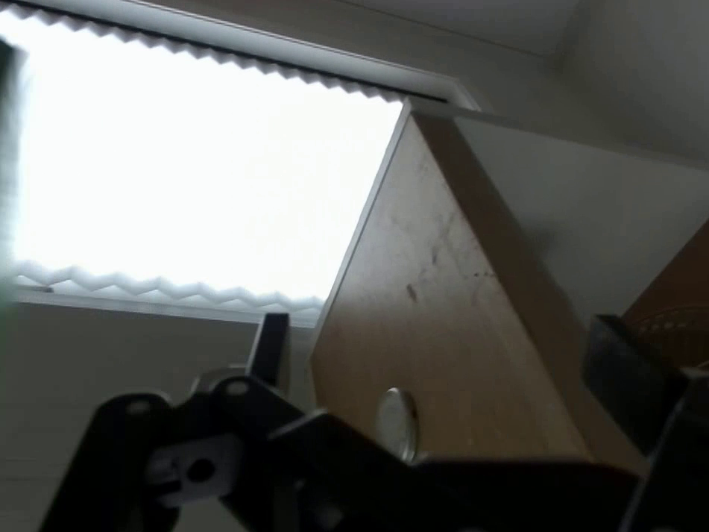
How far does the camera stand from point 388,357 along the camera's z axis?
40.7 cm

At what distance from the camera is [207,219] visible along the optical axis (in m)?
0.870

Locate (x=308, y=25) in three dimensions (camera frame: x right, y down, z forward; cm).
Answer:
(-12.3, -63.2, 143.8)

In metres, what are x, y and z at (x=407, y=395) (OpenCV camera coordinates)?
(0.035, 0.086, 0.364)

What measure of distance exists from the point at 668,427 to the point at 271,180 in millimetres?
951

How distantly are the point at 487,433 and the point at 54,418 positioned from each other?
16.10 inches

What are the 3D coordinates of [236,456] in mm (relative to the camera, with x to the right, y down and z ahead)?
(-25, 40, 114)

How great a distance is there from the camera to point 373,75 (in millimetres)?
1508

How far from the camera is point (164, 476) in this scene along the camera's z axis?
105 millimetres

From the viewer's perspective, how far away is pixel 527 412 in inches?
9.87

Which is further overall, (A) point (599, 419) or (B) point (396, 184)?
(B) point (396, 184)

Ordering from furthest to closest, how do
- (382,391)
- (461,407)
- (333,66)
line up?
(333,66)
(382,391)
(461,407)

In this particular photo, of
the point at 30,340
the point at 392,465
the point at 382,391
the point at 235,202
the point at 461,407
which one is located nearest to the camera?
the point at 392,465

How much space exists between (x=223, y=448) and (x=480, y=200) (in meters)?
0.272

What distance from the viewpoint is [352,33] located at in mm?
1493

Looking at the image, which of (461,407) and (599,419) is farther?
(461,407)

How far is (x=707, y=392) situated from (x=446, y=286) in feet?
0.729

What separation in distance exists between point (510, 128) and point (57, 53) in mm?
1052

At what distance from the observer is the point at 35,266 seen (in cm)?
69.6

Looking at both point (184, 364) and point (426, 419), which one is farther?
point (184, 364)

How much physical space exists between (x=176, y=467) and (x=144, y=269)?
0.685 metres

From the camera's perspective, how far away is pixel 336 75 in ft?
4.871

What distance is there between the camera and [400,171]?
16.97 inches
